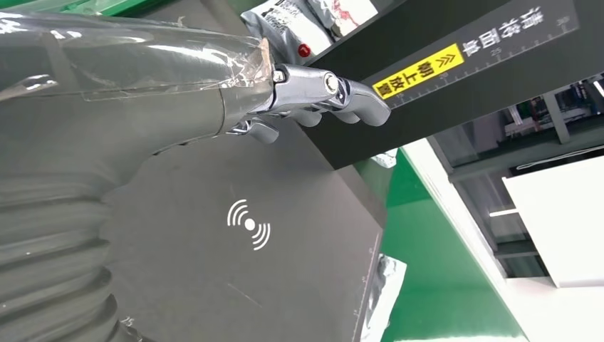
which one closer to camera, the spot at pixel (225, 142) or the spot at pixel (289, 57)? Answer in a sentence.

When the spot at pixel (225, 142) and the spot at pixel (289, 57) are compared by distance to the camera, the closer is the spot at pixel (225, 142).

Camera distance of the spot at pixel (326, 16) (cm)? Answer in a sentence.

Along the camera's viewing axis, the spot at pixel (326, 16) is 45.5 centimetres out.

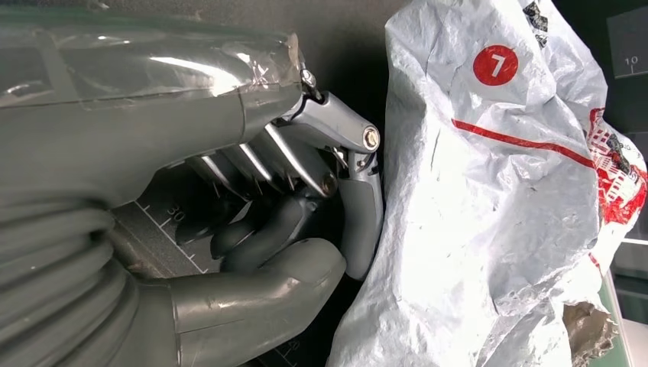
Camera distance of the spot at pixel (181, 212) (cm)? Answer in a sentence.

Along the camera's viewing axis, the spot at pixel (181, 212) is 13.4 centimetres out.

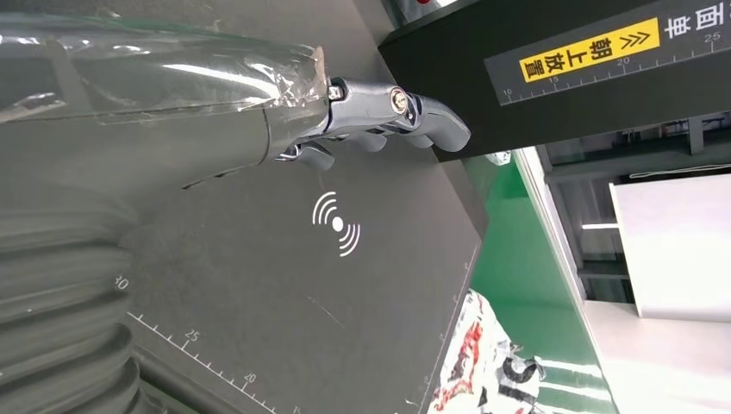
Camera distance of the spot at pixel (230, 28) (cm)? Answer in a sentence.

Along the camera's viewing axis, the spot at pixel (230, 28) is 22.8 centimetres out.

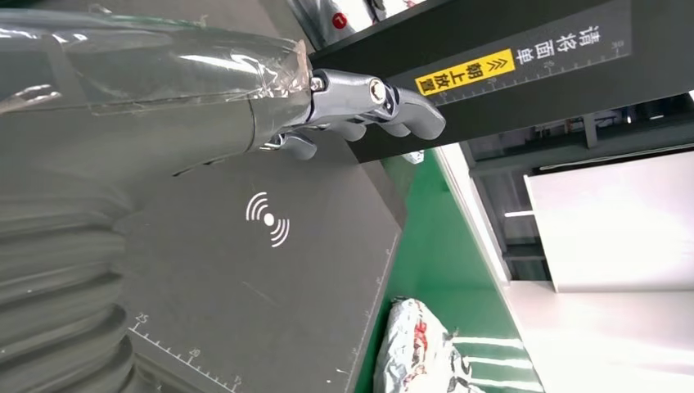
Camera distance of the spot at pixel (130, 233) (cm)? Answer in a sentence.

Along the camera's viewing axis, the spot at pixel (130, 233) is 21.7 centimetres out.

